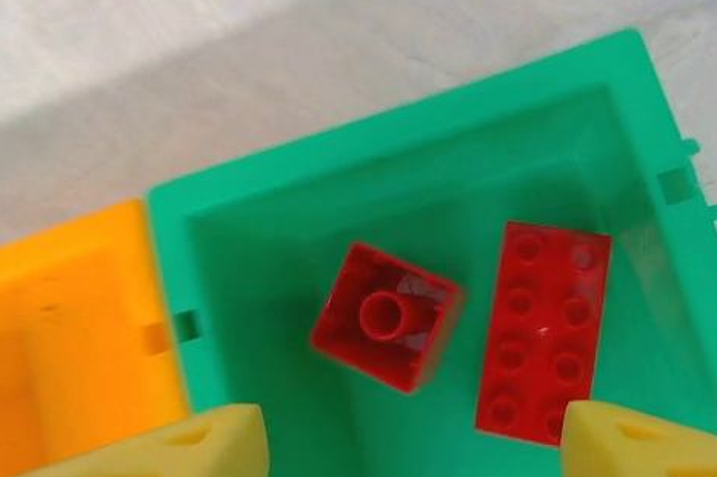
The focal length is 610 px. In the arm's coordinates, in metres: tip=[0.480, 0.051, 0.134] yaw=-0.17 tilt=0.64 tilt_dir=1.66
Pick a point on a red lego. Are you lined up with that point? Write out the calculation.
Red lego: at (543, 334)
Going straight down, the gripper lands at: (474, 364)
Offset right in the image ≈ 0.022 m
Offset up in the image ≈ 0.011 m
Image right, in the arm's axes = (cos(yaw), sin(yaw)) = (cos(-0.17), sin(-0.17)) = (0.986, -0.169)
Image up, in the arm's axes = (-sin(yaw), cos(yaw)) = (0.169, 0.986)
Move = offset right × image right + offset up × image up = 0.022 × (0.986, -0.169) + 0.011 × (0.169, 0.986) = (0.024, 0.007) m
New position = tip + move = (0.480, 0.051) + (0.024, 0.007) = (0.504, 0.058) m
Length of the move = √(0.024² + 0.007²) = 0.025 m
Lined up (within 0.02 m)? 0.025 ≥ 0.02, so no
